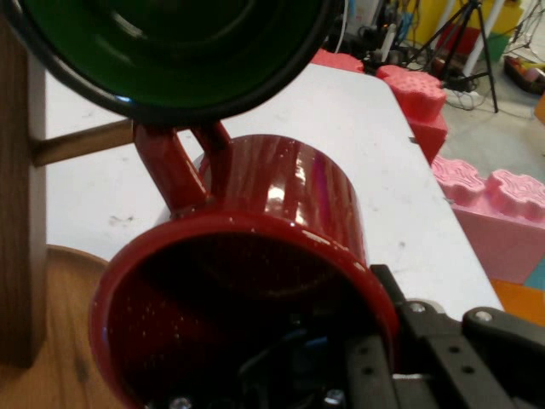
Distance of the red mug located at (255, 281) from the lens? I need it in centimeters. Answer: 20.3
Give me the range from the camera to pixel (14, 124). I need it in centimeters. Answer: 18.4
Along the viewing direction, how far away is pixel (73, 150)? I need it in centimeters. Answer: 19.6
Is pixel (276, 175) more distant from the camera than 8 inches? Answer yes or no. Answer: No.
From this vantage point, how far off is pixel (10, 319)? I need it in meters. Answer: 0.245
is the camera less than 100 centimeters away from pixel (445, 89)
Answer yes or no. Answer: No.
